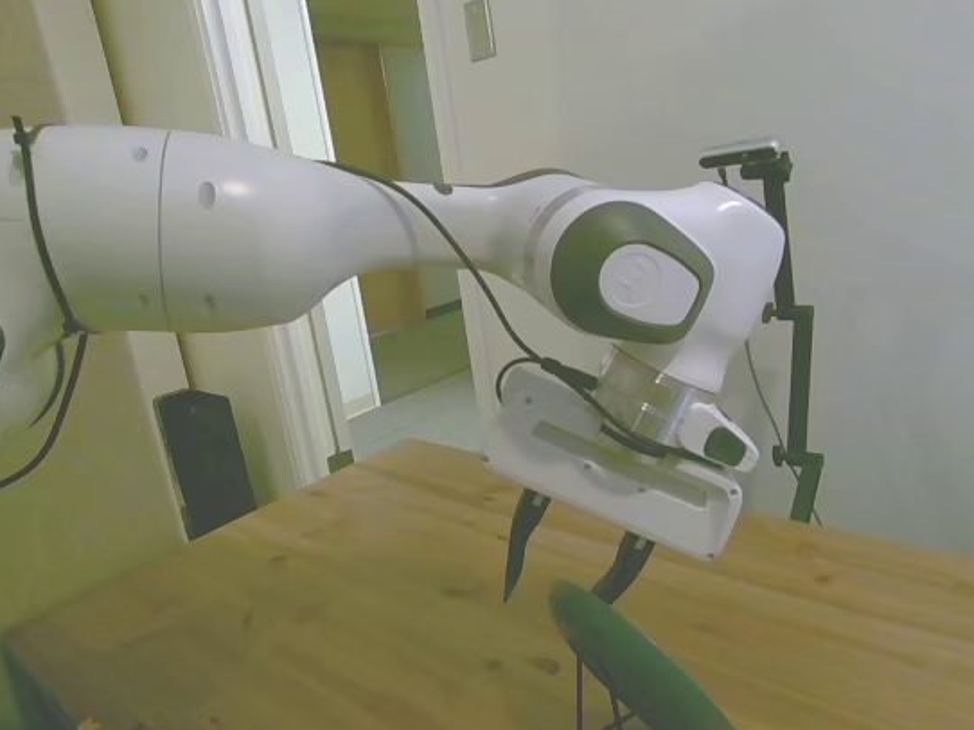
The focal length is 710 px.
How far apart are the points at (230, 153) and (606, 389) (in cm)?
28.4
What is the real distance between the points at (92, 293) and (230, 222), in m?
0.076
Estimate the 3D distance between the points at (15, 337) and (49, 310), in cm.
1.9
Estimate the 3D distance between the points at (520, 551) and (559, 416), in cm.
11.5
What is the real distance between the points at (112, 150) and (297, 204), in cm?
8.9
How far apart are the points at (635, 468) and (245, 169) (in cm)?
33.2
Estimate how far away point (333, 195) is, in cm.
40.6
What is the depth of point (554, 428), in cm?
52.2
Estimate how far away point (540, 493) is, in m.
0.537
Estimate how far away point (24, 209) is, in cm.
32.7
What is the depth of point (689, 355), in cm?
47.9
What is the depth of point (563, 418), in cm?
51.7
